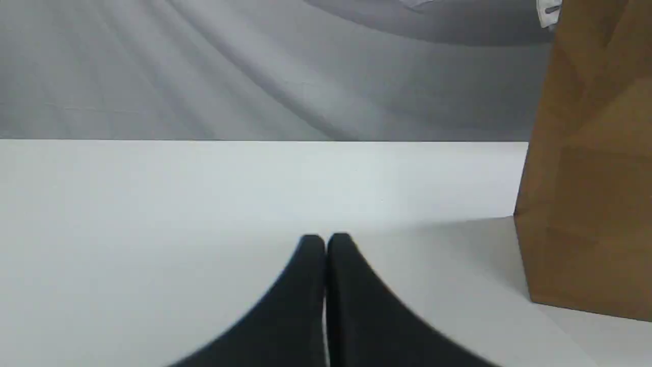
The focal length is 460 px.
1. What is the depth value of the spot at column 271, row 274 in centimetres? Tell me briefly.
Somewhere near 42.1 cm.
2. Where along the depth axis is the spot at column 257, row 131, counting from the camera in centimetres? Tell me briefly.
115.2 cm or so.
3. How far into the scene is the spot at column 195, row 340, counting from the camera in centimetres? Answer in a sentence.
It's 35.3 cm away.
4. Tell me how far into the scene the spot at column 494, row 286 sits, measured from the camera. Use centimetres. Tell me briefly.
Somewhere near 40.4 cm.
